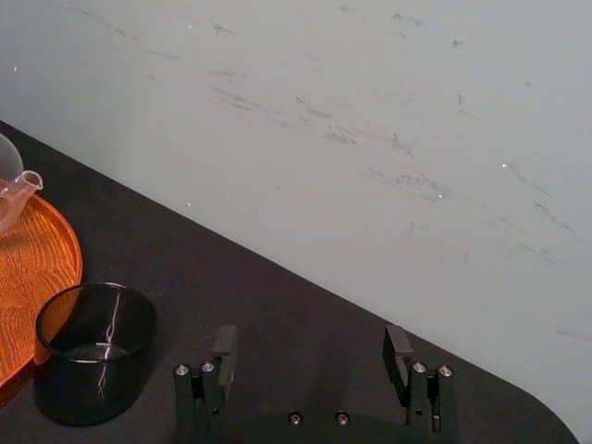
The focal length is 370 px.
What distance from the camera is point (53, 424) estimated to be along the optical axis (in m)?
0.21

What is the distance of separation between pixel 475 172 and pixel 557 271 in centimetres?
12.8

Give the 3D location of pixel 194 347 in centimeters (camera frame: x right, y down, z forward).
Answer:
(-8.4, 9.7, 29.5)

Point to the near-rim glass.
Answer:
(93,351)

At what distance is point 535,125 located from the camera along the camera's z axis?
31.9 centimetres

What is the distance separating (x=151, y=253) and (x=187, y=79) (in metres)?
0.20

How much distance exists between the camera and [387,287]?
1.358ft

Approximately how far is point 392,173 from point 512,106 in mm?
119

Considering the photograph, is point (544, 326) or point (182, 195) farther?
point (182, 195)

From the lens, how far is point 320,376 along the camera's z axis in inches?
12.41

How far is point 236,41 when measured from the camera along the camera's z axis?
37.3 cm

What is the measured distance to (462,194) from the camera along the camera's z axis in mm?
356

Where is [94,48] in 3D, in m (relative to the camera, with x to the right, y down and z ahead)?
(-0.240, -0.211, 0.425)

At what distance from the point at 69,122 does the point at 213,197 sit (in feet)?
0.73

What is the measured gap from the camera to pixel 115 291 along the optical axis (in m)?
0.25

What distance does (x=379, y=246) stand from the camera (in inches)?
15.76

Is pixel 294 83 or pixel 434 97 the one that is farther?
pixel 294 83

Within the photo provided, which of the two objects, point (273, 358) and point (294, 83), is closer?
point (273, 358)
